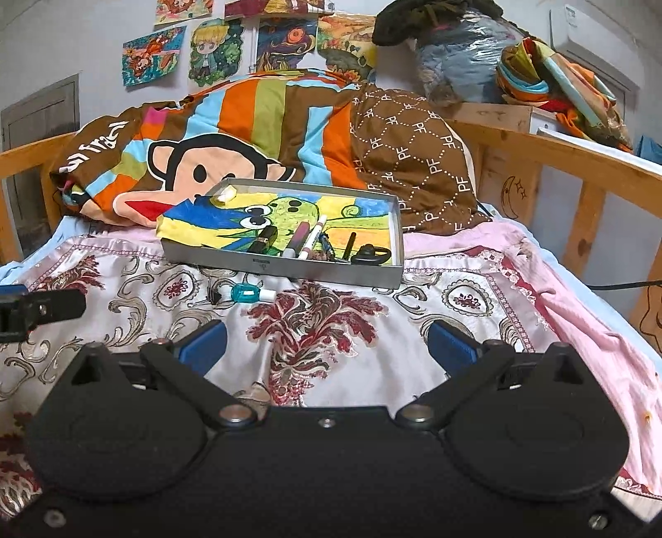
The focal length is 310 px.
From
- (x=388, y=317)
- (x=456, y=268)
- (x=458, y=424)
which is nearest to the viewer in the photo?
(x=458, y=424)

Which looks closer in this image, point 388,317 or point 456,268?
point 388,317

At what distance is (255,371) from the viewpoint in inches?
10.80

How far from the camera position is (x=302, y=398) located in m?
0.246

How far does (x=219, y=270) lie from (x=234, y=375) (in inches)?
9.06

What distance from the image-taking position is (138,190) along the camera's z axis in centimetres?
59.4

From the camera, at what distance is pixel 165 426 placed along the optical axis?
47 mm

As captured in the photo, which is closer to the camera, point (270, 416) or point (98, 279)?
point (270, 416)

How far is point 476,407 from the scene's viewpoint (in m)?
0.055

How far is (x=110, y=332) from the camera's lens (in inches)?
11.08

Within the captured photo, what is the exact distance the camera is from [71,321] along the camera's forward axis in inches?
10.90

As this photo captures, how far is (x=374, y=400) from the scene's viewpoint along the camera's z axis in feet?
0.805

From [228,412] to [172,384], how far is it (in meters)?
0.020

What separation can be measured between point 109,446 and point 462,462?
0.065 meters

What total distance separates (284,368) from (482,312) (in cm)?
26.5

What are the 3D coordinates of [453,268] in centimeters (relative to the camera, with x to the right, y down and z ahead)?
(20.6, 1.8, 50.3)

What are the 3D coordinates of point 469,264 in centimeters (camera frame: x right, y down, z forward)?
(24.4, 1.1, 51.4)
